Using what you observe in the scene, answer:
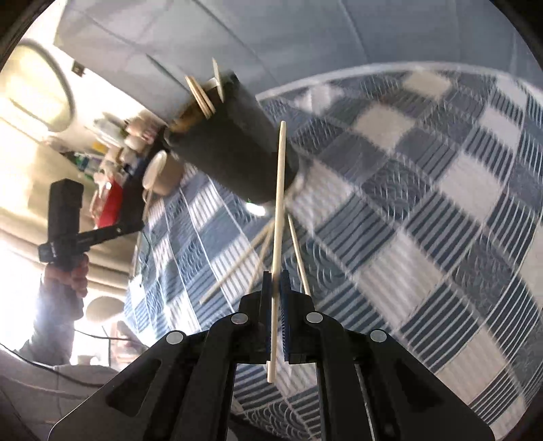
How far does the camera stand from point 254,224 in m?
0.307

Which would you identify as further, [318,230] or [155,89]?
[155,89]

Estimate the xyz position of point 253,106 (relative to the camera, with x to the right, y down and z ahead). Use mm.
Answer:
(-18, -122, 189)

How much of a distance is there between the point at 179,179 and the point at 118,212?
9.47 inches

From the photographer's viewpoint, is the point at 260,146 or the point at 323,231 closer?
the point at 260,146

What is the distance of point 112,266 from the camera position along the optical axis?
2.808 ft

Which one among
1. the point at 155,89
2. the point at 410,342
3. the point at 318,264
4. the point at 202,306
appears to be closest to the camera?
the point at 410,342

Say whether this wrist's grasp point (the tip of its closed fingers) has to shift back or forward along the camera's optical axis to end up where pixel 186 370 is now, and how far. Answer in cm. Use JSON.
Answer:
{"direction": "back", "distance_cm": 7.1}

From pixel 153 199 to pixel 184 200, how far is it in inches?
7.01

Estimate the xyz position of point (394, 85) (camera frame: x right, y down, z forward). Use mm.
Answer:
(217, -245, 255)

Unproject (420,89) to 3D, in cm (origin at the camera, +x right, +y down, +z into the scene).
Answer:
(25.2, -22.9, 22.6)

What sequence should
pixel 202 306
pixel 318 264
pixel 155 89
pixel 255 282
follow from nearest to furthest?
pixel 318 264
pixel 255 282
pixel 202 306
pixel 155 89

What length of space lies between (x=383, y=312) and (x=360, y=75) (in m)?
0.405

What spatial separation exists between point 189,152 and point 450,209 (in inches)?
11.41

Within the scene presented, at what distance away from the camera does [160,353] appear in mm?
55

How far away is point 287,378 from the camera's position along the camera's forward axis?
200 millimetres

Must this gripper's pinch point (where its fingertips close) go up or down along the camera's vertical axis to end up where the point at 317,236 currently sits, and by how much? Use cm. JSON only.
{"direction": "up", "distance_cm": 2.3}

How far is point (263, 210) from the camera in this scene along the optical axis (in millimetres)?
303

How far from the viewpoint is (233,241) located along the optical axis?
315mm

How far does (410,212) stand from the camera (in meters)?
0.197

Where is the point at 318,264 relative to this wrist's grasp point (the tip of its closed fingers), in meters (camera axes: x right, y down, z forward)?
(0.055, 0.009, 0.106)

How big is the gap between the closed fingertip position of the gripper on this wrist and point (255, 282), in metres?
0.148

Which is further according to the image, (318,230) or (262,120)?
(318,230)

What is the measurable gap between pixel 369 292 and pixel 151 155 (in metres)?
0.655

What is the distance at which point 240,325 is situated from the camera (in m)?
0.075

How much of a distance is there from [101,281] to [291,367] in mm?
1060

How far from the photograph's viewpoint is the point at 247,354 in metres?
0.067
